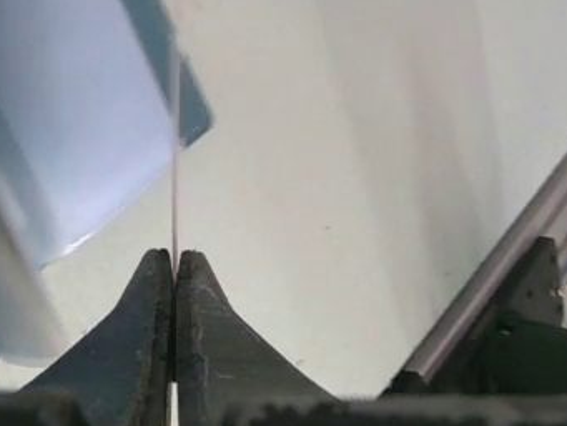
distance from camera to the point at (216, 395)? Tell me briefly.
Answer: It's 7.7 centimetres away.
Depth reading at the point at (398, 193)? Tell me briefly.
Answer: Estimated at 36.0 centimetres.
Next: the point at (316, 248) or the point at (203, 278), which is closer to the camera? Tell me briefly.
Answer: The point at (203, 278).
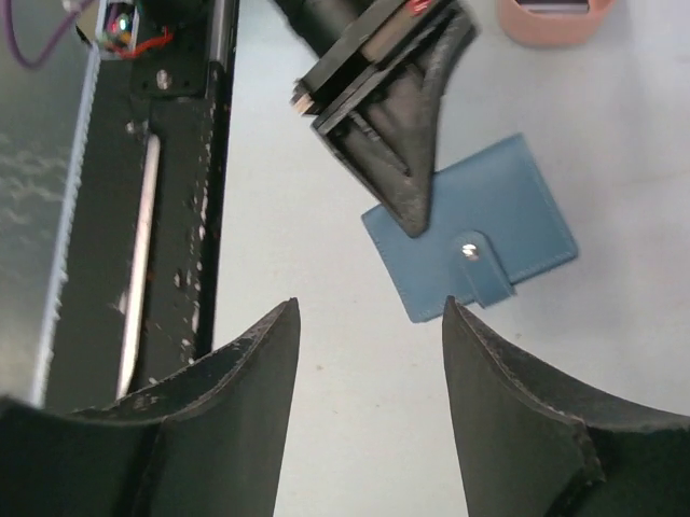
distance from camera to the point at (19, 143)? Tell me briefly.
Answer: It's 45.0 centimetres away.
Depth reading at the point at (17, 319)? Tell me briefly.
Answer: Estimated at 40.3 centimetres.
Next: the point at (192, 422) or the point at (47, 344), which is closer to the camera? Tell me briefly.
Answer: The point at (192, 422).
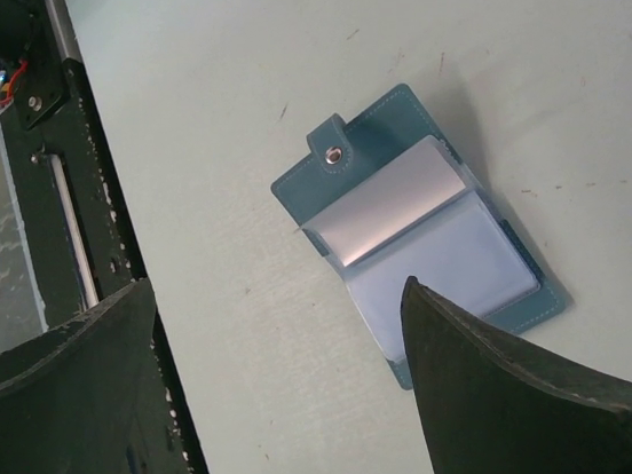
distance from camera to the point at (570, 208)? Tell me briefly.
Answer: It's 27.8 centimetres away.
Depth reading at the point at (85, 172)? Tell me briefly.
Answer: Estimated at 44.8 centimetres.
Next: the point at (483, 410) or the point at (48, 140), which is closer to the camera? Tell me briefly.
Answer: The point at (483, 410).
